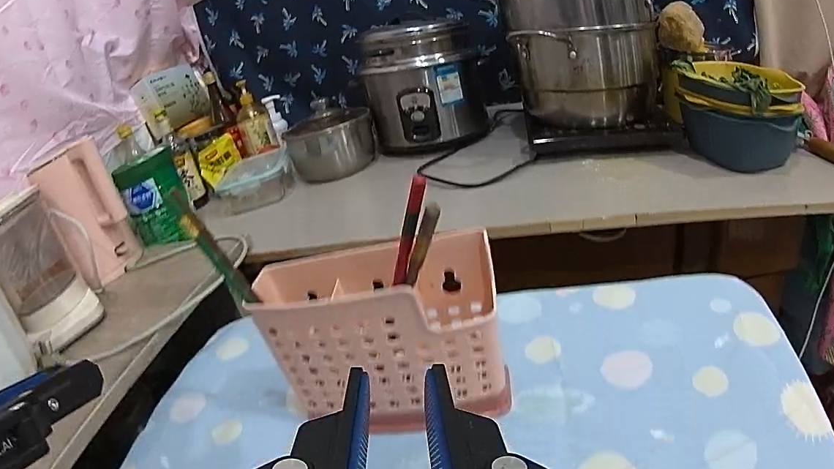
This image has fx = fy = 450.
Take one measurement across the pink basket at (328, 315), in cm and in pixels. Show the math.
Real span ≈ 15.8 cm
Opposite edges: (362, 248), (393, 430)
Span in pixels = sqrt((393 - 362)^2 + (430 - 248)^2) = 185 px
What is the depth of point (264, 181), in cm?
82.5
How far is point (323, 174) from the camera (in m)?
0.884
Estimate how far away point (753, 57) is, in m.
0.687
